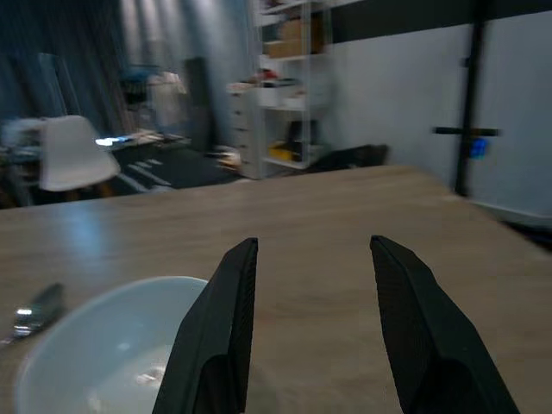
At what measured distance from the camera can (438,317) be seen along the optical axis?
72 mm

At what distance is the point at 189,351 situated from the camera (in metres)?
0.07

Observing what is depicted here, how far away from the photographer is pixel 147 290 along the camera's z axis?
0.31m

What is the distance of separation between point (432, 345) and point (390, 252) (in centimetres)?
3.2

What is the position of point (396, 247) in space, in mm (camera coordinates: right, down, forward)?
(34, 12, 100)

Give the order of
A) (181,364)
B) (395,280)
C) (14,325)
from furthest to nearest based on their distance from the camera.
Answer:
(14,325) → (395,280) → (181,364)

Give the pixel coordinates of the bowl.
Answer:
(111, 346)

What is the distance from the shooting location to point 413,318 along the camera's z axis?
77mm

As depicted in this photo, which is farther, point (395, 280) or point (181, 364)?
point (395, 280)

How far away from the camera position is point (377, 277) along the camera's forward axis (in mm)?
106

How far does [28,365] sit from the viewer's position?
23.0 centimetres

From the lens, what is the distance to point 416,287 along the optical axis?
7.9 centimetres

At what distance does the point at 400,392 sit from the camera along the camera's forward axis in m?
0.08

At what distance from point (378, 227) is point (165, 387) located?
1.484 ft

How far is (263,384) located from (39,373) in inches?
5.82

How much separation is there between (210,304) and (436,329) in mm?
46

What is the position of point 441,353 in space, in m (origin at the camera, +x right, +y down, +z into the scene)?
(0.031, 0.027, 0.066)
